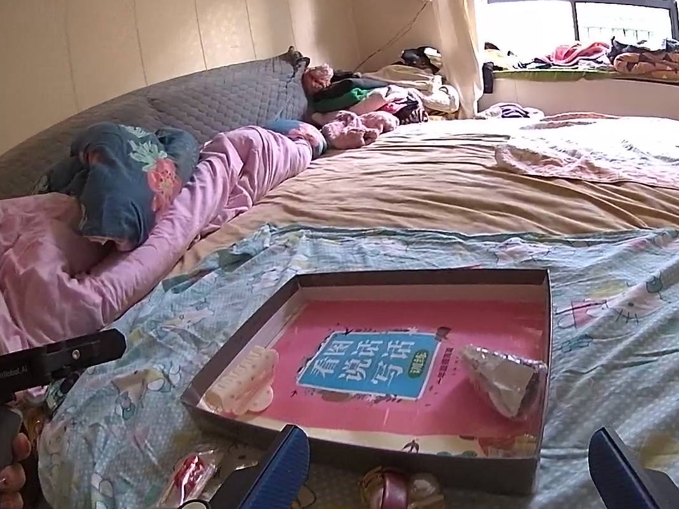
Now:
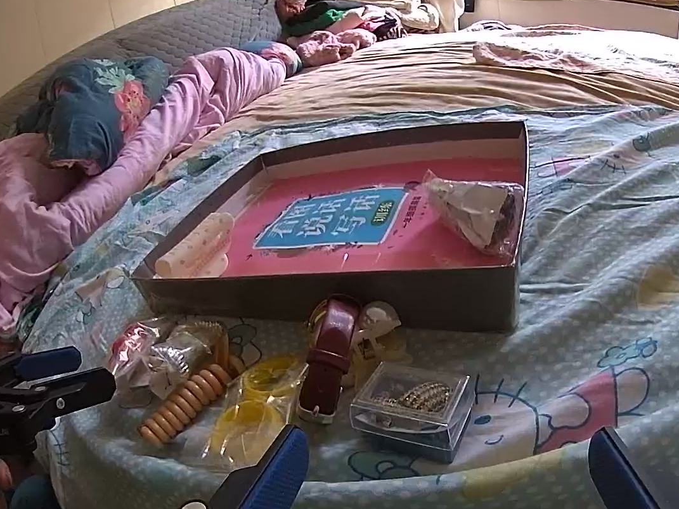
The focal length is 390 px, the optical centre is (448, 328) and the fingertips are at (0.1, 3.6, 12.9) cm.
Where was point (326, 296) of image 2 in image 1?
[378, 465]
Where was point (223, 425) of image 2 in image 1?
out of view
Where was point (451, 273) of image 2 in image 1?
[484, 460]
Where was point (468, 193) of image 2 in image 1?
[499, 366]
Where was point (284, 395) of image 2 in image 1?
out of view
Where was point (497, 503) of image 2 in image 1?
out of view
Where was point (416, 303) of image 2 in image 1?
[453, 472]
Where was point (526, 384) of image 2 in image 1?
out of view
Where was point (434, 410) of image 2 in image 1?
out of view
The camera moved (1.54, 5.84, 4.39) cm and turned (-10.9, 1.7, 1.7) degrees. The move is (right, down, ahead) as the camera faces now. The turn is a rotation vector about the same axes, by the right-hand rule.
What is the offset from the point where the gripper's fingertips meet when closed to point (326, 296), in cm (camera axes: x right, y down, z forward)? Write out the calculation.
Same point in image 1: (378, 465)
Lens distortion: too large to triangulate
Estimated depth ≈ 20.4 cm
Right of the camera ≈ -6.6 cm
Down from the camera ≈ -1.8 cm
From the fingertips = (right, down, depth) - fingertips = (-6.6, -1.8, 20.4) - (0.1, 3.6, 12.9) = (-6.7, -5.4, 7.5) cm
Between the fingers? no
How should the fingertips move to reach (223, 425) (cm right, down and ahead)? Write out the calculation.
Same point in image 1: out of view, so can't triangulate
Estimated depth ≈ 15.7 cm
Right of the camera ≈ -10.5 cm
Down from the camera ≈ 4.5 cm
From the fingertips = (right, down, depth) - fingertips = (-10.5, 4.5, 15.7) - (0.1, 3.6, 12.9) = (-10.6, 0.9, 2.8) cm
Between the fingers? no
